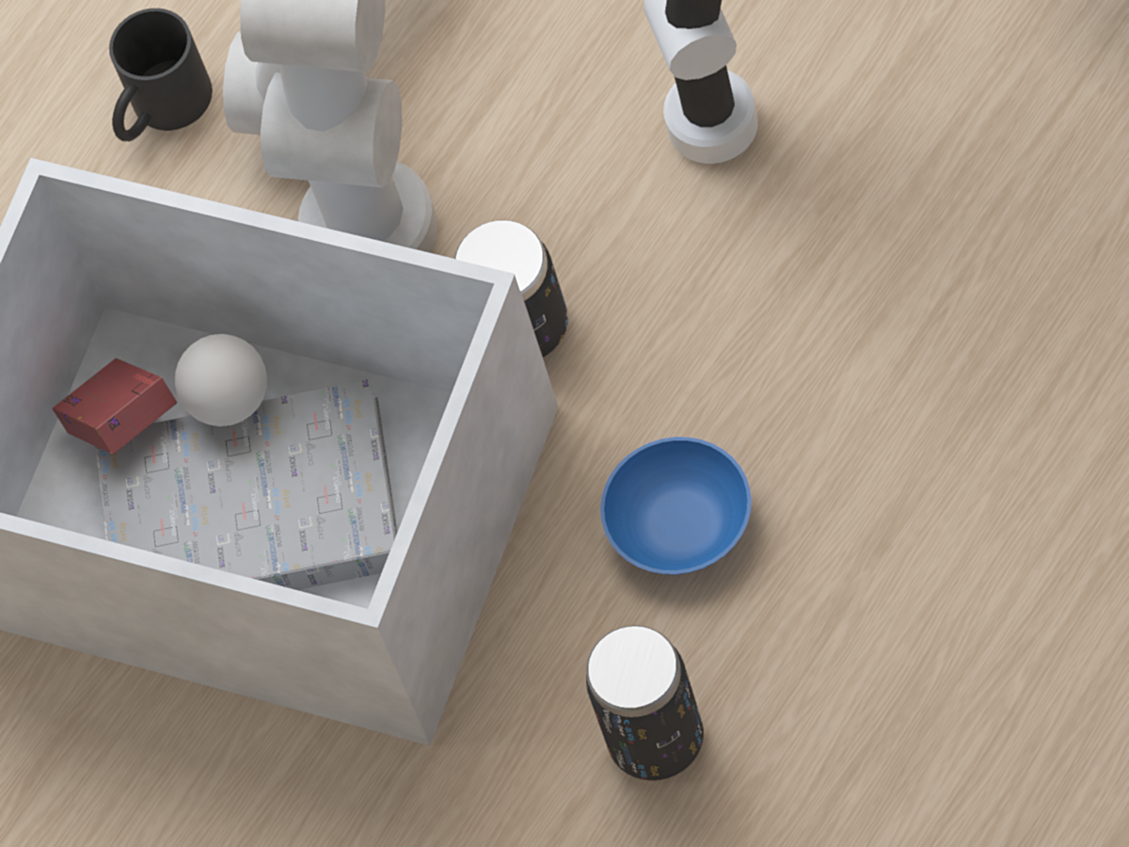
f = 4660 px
Give me the direct distance from the book at column 261, row 490 to the bowl at column 675, row 505. Reply in plain English. They're about 0.32m apart.
what is distance of the box at column 115, row 406 to the camera
Reply in plain English. Looks like 3.64m.
How far off is the book at column 261, row 490 from whoever took this picture? Reply in plain English. Maybe 3.63m.
What's the distance to pixel column 129, row 80 from the camera position? Reply in plain English. Pixel column 129, row 80 sits about 3.78m away.
What depth does the camera see the bowl at column 675, row 505 at? Reply in plain English. 3.61m or so.
For this image, determine the depth of the jar at column 644, row 703. Reply in plain English. I'd say 3.40m.
What's the depth to pixel column 659, row 506? Reply in plain English. I'd say 3.61m.
